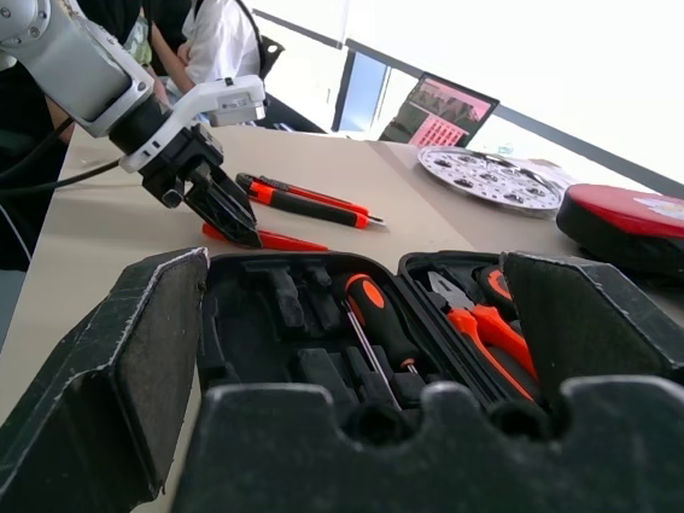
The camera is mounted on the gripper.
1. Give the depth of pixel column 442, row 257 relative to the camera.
39.2 cm.
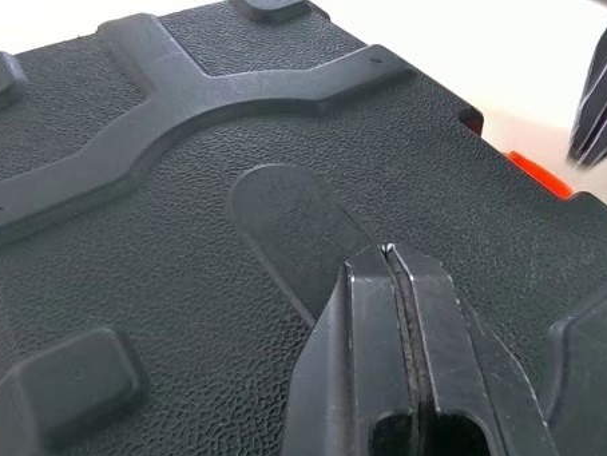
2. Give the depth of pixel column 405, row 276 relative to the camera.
7.3 cm.
